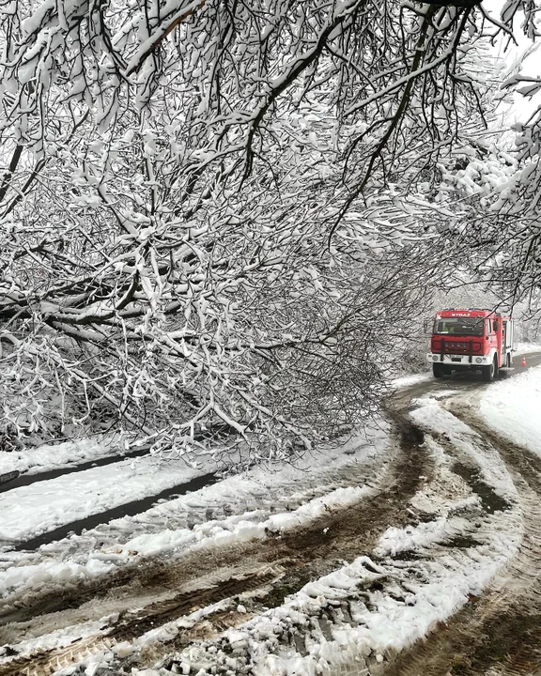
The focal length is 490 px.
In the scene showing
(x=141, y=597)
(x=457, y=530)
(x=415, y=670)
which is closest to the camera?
(x=415, y=670)

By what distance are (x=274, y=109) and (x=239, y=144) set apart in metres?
0.42

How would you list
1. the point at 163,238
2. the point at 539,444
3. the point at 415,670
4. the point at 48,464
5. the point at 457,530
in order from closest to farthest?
the point at 415,670 → the point at 457,530 → the point at 163,238 → the point at 48,464 → the point at 539,444

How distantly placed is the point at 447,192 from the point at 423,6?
286 inches

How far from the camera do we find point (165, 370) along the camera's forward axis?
6805mm

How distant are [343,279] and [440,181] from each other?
13.0ft

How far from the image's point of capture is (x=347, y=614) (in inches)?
134

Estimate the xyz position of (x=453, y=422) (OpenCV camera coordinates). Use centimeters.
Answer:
(405, 189, 1077)

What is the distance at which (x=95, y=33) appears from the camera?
2906 mm

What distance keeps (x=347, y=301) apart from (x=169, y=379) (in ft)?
11.0

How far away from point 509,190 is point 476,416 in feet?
21.3

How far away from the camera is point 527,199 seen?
6105 mm

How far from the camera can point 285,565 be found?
412 cm

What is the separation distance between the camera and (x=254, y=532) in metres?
4.72

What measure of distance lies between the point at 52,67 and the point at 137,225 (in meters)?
3.53

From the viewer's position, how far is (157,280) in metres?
5.34

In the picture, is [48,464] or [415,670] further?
[48,464]

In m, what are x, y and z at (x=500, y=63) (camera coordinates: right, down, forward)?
(6.55, -7.83, 13.83)

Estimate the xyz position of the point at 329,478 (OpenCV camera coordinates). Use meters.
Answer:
(0.82, 1.95, 6.75)

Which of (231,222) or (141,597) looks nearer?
(141,597)

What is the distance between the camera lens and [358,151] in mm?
6832

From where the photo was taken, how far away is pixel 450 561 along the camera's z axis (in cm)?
427
